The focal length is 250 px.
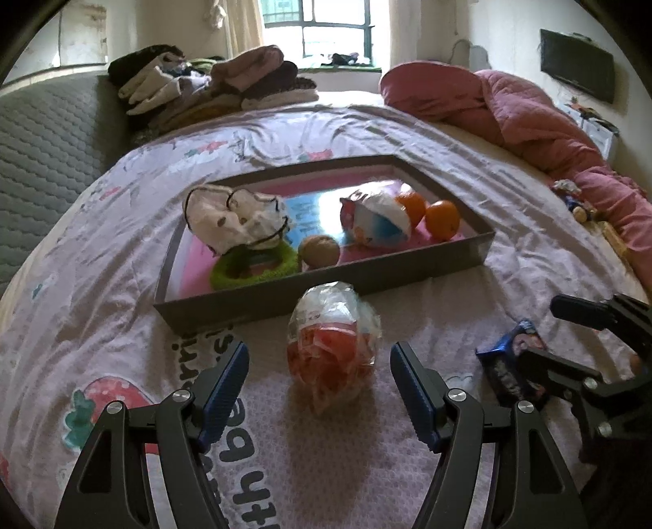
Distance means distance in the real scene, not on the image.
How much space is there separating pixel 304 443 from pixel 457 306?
14.9cm

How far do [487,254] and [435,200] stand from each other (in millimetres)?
99

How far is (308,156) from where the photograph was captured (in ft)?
1.384

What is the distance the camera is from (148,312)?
0.633 ft

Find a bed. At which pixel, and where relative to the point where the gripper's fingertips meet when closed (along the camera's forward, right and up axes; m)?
(407,479), offset (-0.030, 0.048, -0.076)

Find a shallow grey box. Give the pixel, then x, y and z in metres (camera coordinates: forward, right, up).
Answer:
(366,280), at (0.185, 0.033, -0.001)

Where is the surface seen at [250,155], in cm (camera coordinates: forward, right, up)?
(42.8, -13.7, 23.9)

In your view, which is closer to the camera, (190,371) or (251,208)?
(190,371)

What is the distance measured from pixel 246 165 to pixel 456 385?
449 millimetres

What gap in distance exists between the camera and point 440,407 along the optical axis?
6.8 cm

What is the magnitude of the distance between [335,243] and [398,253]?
0.163ft

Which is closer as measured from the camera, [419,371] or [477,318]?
[419,371]

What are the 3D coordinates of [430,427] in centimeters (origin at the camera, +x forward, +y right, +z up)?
(6.5, 3.5, -4.7)

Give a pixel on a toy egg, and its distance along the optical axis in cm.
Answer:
(333, 344), 11.2 cm

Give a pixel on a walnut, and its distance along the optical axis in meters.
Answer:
(319, 250), 0.190 meters

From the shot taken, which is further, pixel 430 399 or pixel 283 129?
pixel 283 129

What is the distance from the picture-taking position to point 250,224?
0.630 ft

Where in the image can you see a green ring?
[253, 270]

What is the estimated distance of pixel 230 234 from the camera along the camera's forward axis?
0.179 m

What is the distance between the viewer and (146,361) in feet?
0.510

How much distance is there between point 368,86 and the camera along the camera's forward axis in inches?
88.92

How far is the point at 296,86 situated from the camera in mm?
967
